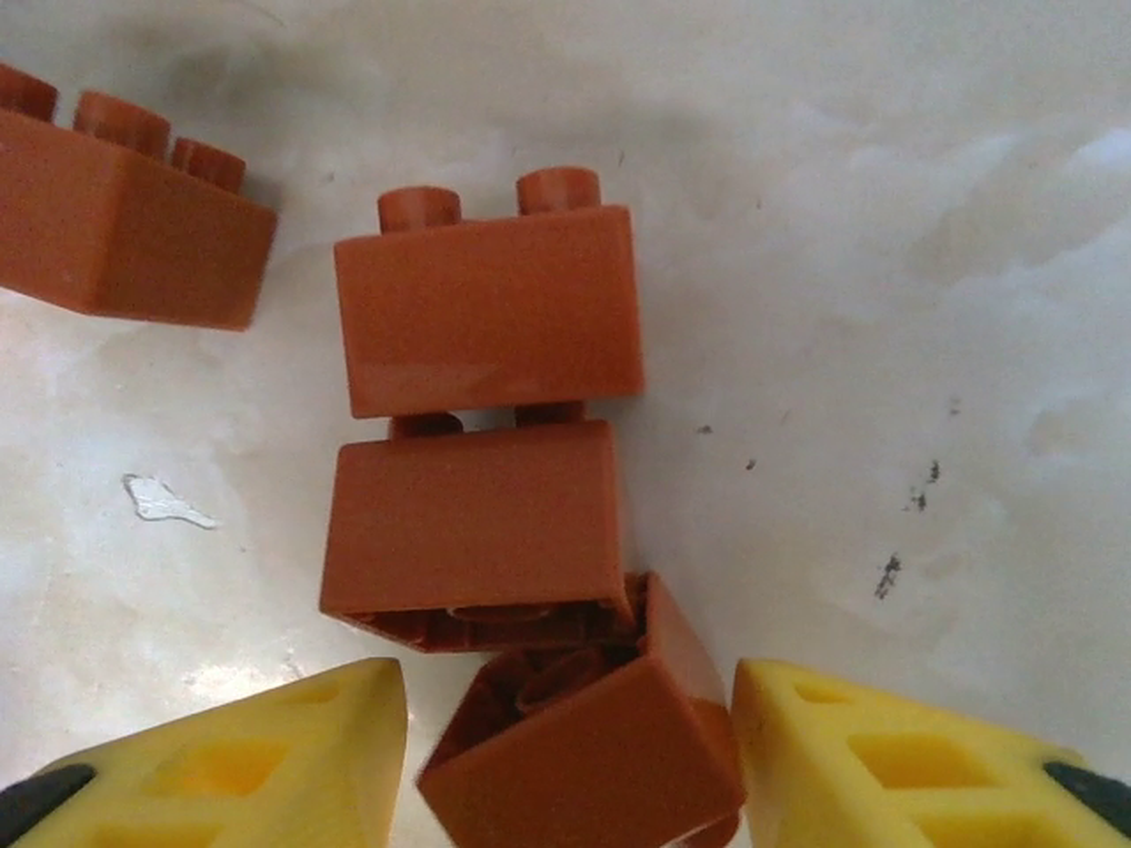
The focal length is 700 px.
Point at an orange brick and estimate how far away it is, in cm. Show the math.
Pixel: (513, 310)
Edge pixels: (341, 305), (634, 278)
Size in the image = √((634 − 341)² + (305 − 278)²) = 294 px
Real size ≈ 3.1 cm
Depth = focal length × real size / size in the image = 700 × 3.1 / 294 = 7.4 cm
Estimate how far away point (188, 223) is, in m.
0.088
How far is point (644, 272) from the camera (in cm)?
10.0
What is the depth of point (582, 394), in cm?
7.1
